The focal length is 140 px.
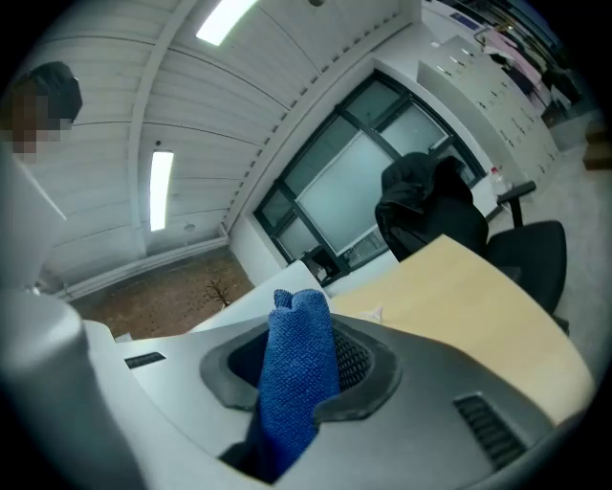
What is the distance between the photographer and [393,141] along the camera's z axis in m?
1.648

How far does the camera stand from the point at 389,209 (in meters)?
0.595

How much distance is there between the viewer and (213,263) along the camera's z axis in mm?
3074

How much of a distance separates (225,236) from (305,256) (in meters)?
1.986

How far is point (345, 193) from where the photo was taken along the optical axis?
7.373ft

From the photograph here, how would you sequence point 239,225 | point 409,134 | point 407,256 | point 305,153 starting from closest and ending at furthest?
1. point 407,256
2. point 409,134
3. point 305,153
4. point 239,225

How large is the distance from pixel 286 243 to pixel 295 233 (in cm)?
34.0

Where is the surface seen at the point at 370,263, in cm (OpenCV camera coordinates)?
(109.1, 34.6, 220.7)

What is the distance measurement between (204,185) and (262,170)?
102.5 cm

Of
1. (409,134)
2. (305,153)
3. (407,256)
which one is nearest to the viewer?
(407,256)

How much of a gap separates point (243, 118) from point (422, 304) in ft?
7.982

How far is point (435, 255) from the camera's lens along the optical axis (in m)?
0.408

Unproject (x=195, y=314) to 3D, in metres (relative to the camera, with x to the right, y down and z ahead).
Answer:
(-2.061, 1.382, 2.226)

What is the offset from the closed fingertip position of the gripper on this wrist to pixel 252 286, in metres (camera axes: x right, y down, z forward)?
(-1.248, 1.054, 3.315)

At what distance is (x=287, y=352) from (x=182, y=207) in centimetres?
290.4

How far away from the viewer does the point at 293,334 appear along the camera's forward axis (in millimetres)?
74

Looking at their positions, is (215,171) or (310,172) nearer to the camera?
(215,171)

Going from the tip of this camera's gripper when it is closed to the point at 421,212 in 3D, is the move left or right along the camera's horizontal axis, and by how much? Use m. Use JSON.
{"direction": "right", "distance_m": 0.559}

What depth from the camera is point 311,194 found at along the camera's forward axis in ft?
8.367

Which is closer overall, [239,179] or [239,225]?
[239,179]

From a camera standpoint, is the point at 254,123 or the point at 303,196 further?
the point at 303,196

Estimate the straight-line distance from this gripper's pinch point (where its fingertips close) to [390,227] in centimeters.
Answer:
68.3

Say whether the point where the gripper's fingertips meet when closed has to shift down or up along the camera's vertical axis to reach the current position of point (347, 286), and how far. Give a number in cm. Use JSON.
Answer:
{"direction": "down", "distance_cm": 68.8}

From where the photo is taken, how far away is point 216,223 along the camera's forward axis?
10.319 feet

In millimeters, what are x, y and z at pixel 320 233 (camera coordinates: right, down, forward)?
(319, -151, 2602)

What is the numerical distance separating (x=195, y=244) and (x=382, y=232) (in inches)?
130.92

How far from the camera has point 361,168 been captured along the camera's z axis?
201.4 cm
